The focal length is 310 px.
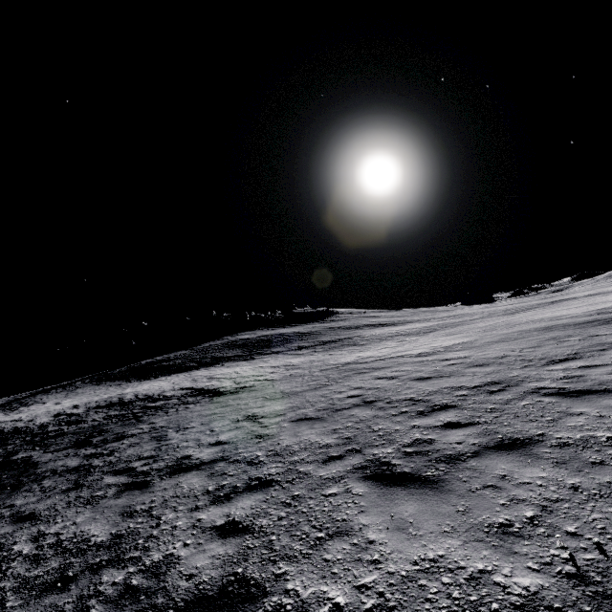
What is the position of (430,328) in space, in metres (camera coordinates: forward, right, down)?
(31.28, 12.76, 2.30)

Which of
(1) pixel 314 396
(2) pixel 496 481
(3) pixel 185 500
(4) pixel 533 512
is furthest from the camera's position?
(1) pixel 314 396

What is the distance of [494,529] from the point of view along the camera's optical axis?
3043mm

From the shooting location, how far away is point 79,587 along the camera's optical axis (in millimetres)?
3875

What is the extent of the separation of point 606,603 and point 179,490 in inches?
240

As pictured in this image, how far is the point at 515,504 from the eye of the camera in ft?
10.8

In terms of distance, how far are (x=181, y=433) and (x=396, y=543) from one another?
893 cm

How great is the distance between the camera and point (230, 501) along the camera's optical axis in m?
4.95

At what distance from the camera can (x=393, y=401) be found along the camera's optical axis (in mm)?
7988

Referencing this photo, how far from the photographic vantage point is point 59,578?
4.19m

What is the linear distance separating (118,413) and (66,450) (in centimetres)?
626

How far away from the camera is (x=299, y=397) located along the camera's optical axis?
1124 centimetres

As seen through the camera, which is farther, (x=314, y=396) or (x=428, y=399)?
(x=314, y=396)

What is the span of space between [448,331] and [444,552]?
2482cm

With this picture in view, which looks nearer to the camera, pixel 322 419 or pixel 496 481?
pixel 496 481

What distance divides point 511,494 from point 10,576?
709 centimetres

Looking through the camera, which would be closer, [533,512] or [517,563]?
[517,563]

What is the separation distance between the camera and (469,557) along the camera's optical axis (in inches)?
110

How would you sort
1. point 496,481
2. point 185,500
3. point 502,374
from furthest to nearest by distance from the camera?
1. point 502,374
2. point 185,500
3. point 496,481

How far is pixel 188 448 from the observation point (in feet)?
27.5

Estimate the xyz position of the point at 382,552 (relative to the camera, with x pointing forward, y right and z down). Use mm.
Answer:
(3107, 772, 2501)

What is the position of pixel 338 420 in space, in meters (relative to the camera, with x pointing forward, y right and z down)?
(7.52, 0.79, 2.81)

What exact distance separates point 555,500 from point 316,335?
143 feet
